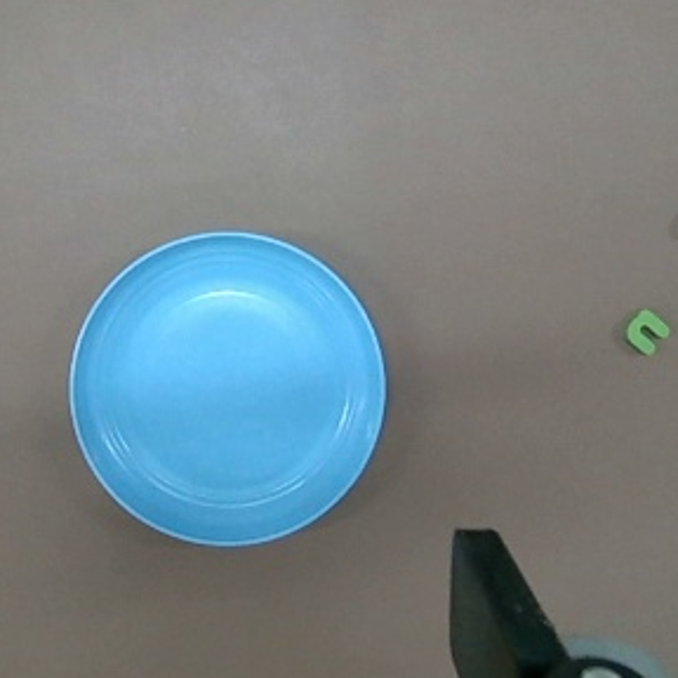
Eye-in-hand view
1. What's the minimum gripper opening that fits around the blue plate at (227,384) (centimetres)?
19.7 centimetres.
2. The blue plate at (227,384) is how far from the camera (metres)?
0.589 metres.
